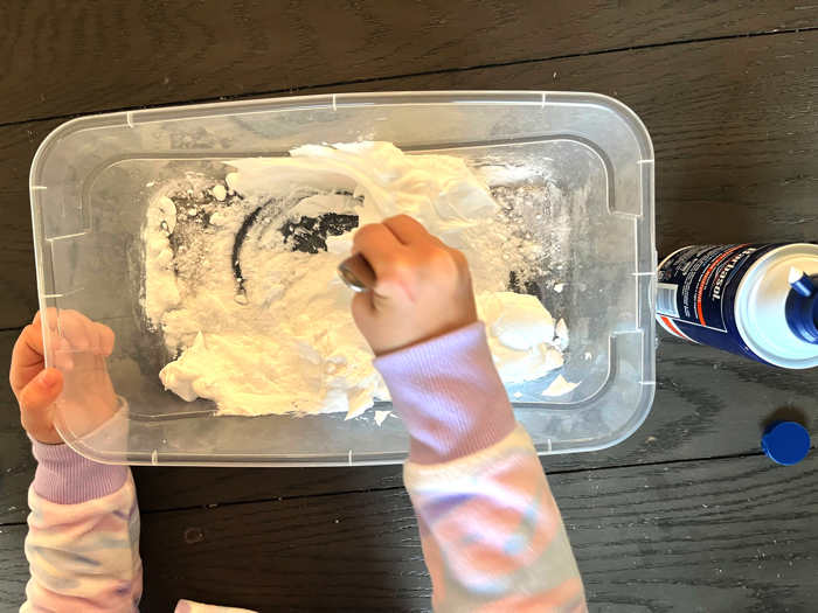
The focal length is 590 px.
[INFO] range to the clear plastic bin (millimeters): 314
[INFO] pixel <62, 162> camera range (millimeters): 313
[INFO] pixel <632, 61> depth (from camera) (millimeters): 325
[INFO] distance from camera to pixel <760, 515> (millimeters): 333
